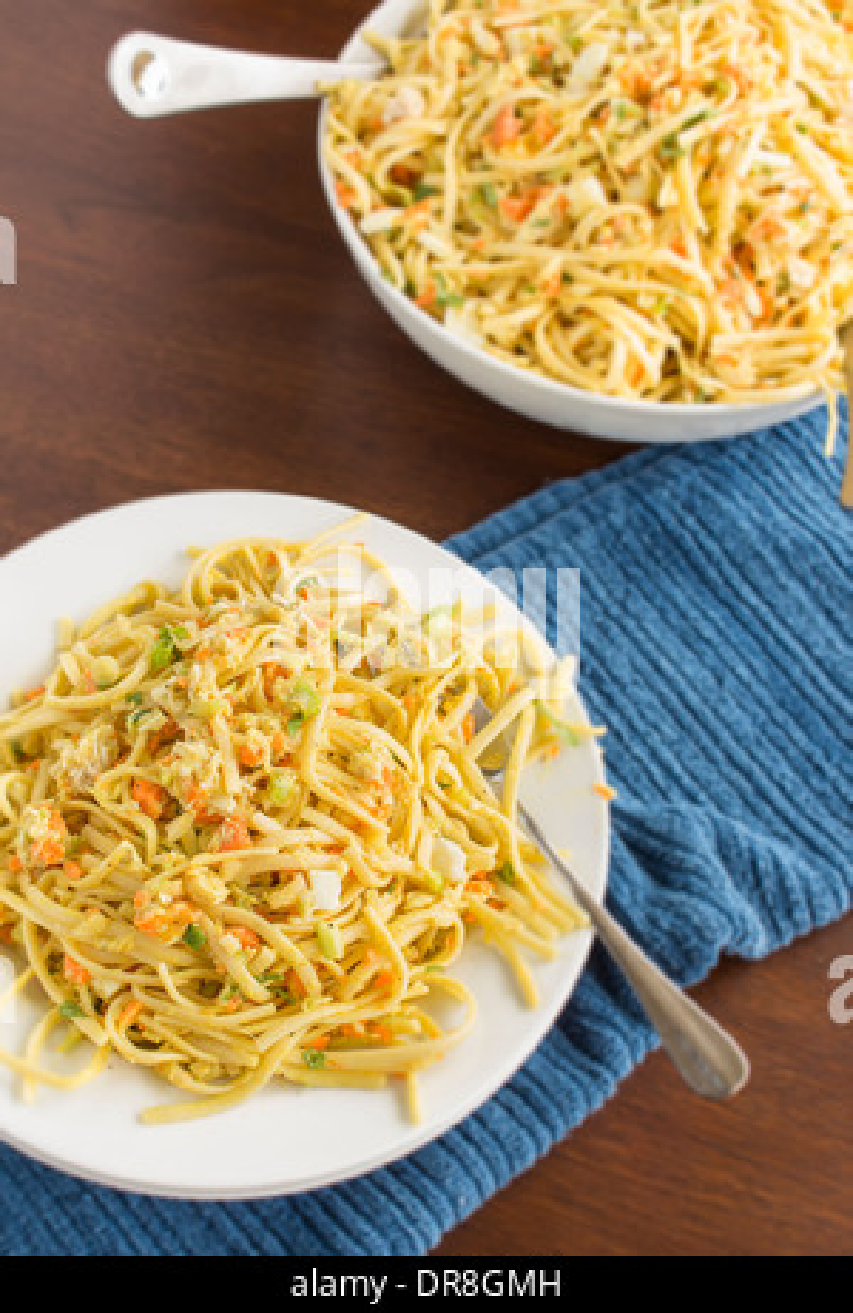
the white spoon handle seen at (214,75) broader than 1.3 centimeters
[A] Yes
[B] No
A
Could you work out the distance between the white spoon handle seen at (214,75) and the silver fork seen at (655,990)?
[A] 43.0 centimeters
[B] 75.8 centimeters
[C] 133.6 centimeters
[D] 24.4 centimeters
A
